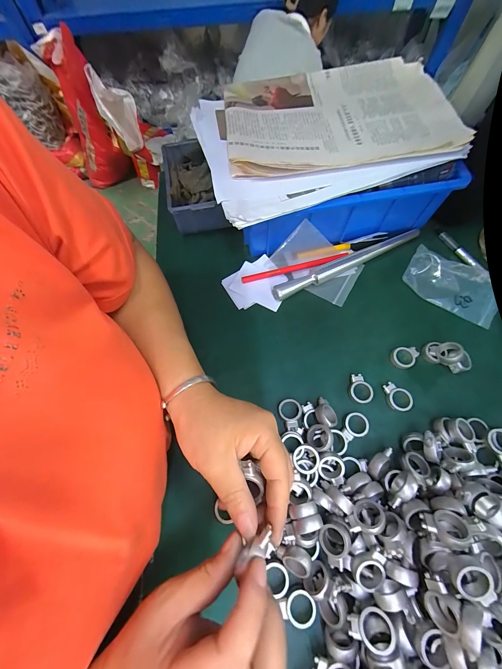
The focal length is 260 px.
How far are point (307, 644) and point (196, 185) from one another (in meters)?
0.523

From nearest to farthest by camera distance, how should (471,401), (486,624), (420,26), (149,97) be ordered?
(486,624) → (471,401) → (420,26) → (149,97)

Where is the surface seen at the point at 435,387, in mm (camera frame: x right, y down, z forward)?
(220, 63, 308)

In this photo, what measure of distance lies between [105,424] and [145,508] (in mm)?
90

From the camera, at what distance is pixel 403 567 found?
0.212 m

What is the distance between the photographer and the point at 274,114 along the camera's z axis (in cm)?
34.6

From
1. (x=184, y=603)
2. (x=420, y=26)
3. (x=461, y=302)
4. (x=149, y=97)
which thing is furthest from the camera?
(x=149, y=97)

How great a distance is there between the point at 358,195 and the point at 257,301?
0.576 ft

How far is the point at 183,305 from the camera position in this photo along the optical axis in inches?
14.26

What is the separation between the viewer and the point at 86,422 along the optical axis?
0.148 meters

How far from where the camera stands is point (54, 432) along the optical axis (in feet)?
0.440

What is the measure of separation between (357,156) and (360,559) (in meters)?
0.417

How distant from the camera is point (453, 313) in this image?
1.105ft

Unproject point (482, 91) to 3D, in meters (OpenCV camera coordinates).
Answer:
(0.271, -0.285, 0.302)

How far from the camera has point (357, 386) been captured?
301 millimetres

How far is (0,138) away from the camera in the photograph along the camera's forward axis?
0.119 meters

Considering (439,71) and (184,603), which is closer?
(184,603)

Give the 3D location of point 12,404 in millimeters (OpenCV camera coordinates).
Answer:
(-110, 33, 119)

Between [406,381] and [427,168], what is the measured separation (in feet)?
0.836

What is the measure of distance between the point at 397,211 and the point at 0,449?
43.9 cm

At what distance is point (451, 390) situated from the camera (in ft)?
1.007

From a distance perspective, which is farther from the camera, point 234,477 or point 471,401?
point 471,401

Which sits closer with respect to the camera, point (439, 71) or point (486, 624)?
point (486, 624)
